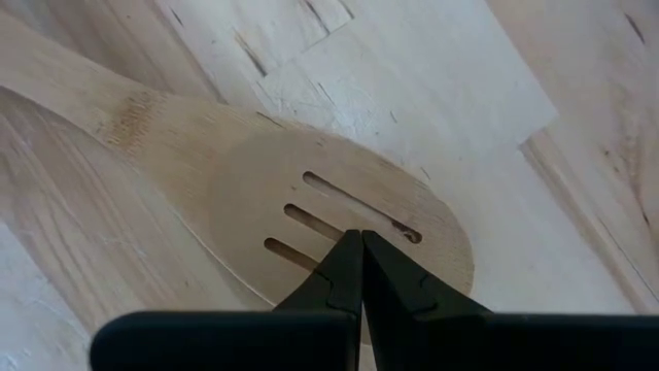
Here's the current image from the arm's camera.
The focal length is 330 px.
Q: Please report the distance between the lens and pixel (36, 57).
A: 106 mm.
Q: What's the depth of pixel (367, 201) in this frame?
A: 111 mm.
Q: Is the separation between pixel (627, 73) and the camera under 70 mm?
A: Nope.
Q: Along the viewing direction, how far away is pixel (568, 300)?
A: 120 mm.
